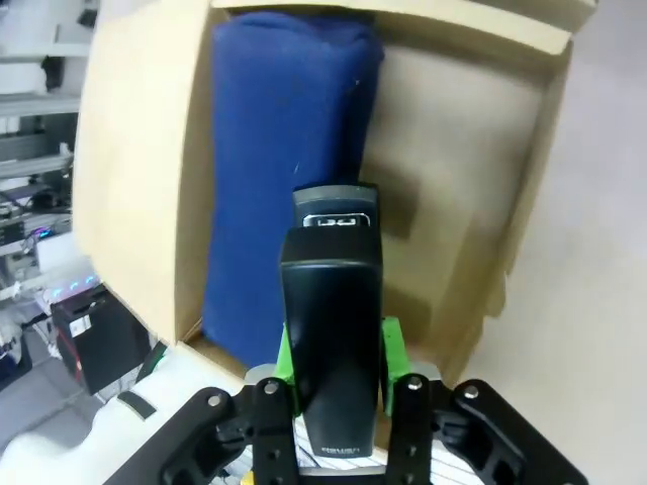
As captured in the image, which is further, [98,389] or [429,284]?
[98,389]

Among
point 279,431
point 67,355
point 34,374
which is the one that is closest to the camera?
point 279,431

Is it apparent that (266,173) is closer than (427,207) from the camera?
Yes

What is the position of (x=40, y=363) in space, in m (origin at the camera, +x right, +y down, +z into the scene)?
(-2.807, 1.143, 2.702)

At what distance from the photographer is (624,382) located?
0.630ft

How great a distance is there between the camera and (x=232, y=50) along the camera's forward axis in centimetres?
15.0

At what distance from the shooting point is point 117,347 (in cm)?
168.4

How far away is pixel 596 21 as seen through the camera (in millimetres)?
147

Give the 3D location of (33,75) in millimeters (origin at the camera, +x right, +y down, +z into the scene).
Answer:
(-2219, -1323, 1913)

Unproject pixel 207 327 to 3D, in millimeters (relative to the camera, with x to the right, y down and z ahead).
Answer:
(-79, 54, 234)

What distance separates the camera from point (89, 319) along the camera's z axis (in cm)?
150.4

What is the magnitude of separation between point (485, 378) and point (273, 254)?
0.608ft

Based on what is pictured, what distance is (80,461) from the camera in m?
0.261

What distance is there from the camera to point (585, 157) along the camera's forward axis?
177mm

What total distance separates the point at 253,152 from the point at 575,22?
0.577 feet

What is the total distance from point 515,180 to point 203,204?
196mm

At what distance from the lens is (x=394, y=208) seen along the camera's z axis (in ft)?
0.783

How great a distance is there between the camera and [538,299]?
8.33 inches

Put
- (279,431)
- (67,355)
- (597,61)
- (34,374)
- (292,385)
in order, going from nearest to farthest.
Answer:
(279,431) < (292,385) < (597,61) < (67,355) < (34,374)

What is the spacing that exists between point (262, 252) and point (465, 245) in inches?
5.16

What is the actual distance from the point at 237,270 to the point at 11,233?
175.5 cm

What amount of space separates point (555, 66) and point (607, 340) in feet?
0.615

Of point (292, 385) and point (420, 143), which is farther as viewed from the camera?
point (420, 143)
